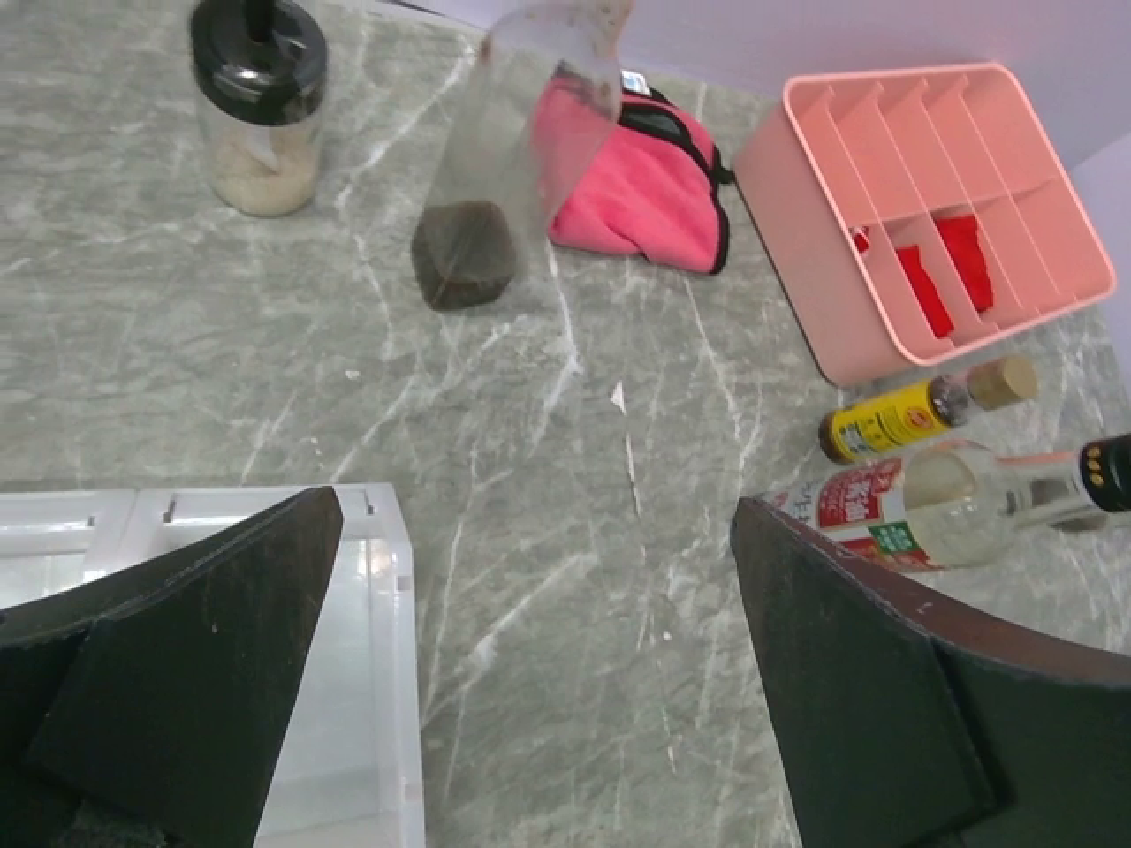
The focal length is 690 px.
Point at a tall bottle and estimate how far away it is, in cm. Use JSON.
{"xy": [486, 195], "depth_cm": 34.4}
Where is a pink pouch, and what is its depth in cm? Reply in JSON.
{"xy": [631, 168], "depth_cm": 51.4}
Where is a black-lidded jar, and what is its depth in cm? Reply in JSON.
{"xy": [260, 106], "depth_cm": 32.9}
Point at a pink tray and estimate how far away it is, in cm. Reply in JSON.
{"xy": [796, 212], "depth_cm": 52.3}
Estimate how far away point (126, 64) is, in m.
0.411
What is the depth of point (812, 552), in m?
0.107
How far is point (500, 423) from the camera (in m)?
0.441
